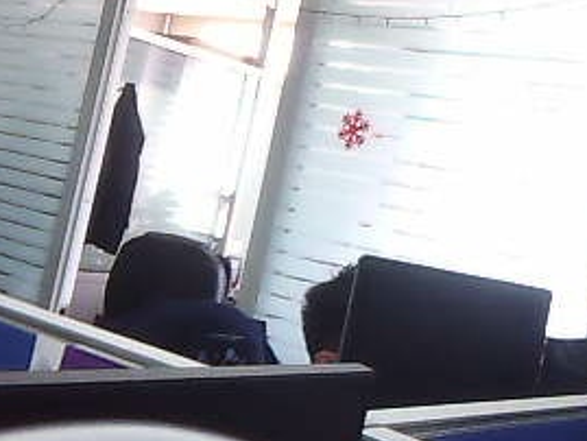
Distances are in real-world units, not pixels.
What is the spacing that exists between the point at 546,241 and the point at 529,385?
73.1 centimetres

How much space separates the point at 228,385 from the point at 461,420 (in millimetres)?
508

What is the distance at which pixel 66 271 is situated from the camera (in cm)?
329.7

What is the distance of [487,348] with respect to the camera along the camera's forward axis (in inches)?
56.61

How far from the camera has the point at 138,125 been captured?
375.8 cm

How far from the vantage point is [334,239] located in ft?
8.193

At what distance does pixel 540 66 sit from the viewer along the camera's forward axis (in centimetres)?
215.6

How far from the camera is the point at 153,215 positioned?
3.909 metres

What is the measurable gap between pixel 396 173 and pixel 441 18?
0.393 metres

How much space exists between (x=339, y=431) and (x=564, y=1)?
5.633 ft

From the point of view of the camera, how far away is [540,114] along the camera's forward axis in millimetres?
2144

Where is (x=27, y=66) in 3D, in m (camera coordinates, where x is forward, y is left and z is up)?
(3.529, 0.881, 0.523)

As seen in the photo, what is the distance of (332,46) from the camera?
257.0cm

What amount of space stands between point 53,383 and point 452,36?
1.985 m

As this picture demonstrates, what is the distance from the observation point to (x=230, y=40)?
3.779 meters

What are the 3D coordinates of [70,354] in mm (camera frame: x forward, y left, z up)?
(1128, 233, -142)

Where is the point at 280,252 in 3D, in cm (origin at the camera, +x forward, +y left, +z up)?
(261.5, 3.2, -8.2)

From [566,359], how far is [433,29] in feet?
3.587
